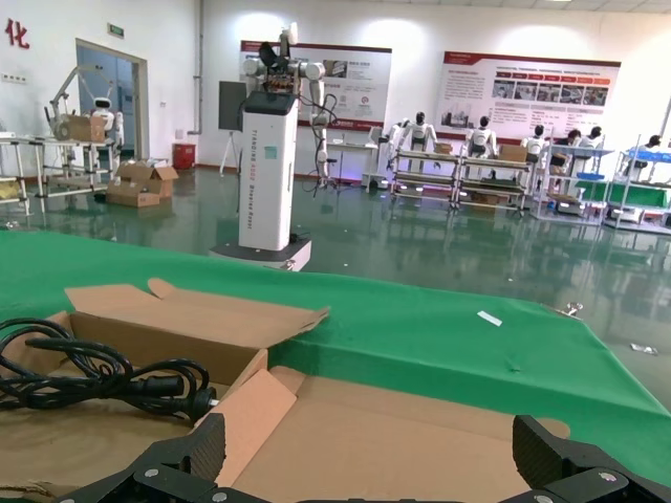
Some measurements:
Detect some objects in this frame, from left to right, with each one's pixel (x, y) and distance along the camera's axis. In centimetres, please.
metal rack: [22, 198]; 403.2 cm
white mobile robot: [59, 124]; 438.6 cm
metal rack: [74, 180]; 464.6 cm
humanoid robot: [114, 122]; 488.2 cm
black power cable: [178, 387]; 38.6 cm
red box: [184, 154]; 640.5 cm
white mobile robot: [277, 83]; 248.3 cm
open cardboard box: [290, 435]; 35.3 cm
wall poster: [359, 78]; 615.7 cm
humanoid robot: [392, 137]; 610.1 cm
metal rack: [401, 178]; 612.4 cm
humanoid robot: [420, 131]; 602.0 cm
humanoid robot: [481, 141]; 600.1 cm
wall poster: [518, 94]; 595.7 cm
metal rack: [519, 189]; 584.8 cm
humanoid robot: [535, 145]; 582.1 cm
metal rack: [550, 206]; 601.7 cm

